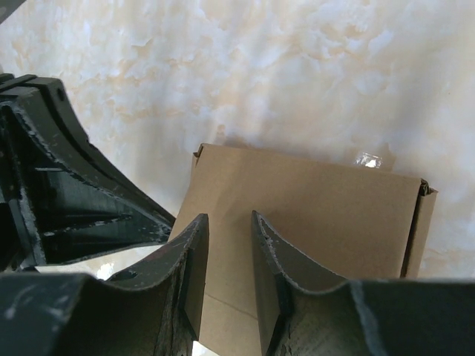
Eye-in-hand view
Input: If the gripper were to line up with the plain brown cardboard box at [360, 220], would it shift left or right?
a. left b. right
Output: b
